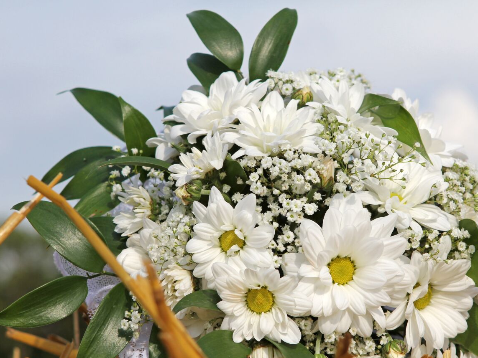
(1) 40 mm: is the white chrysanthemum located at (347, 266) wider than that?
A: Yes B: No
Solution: A: Yes
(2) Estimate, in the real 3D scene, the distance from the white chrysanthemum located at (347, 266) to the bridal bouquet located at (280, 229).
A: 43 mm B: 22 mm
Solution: A: 43 mm
